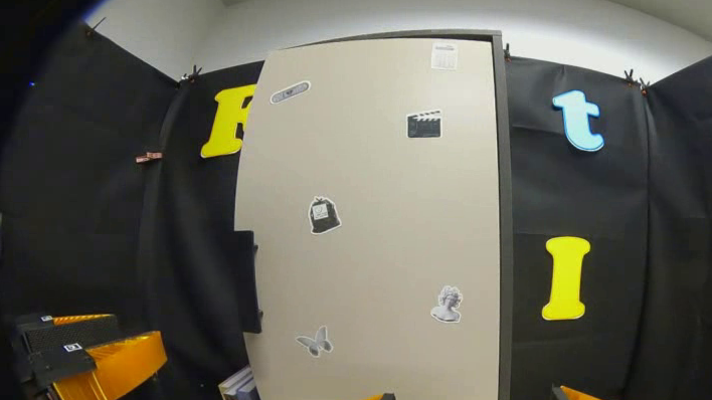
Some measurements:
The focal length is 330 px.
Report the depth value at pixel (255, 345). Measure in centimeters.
32.3cm
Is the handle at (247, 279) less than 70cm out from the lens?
Yes
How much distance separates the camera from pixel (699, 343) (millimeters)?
364mm
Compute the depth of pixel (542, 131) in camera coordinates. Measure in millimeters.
814mm
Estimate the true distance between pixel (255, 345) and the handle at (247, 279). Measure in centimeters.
8.6cm
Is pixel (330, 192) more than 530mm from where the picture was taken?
No
